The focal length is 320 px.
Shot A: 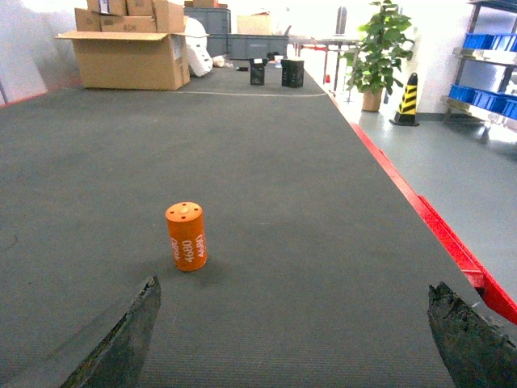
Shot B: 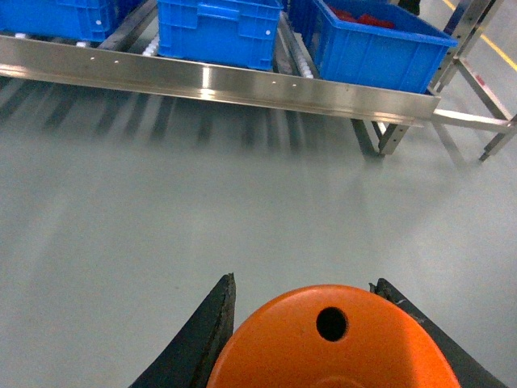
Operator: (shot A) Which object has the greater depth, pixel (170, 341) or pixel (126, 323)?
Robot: Pixel (170, 341).
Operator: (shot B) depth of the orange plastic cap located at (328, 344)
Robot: 6 cm.
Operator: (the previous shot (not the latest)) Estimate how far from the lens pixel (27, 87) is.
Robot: 136 cm.
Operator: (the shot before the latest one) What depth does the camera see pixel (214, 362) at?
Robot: 31 cm.
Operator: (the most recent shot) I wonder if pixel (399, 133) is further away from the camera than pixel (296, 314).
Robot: Yes.
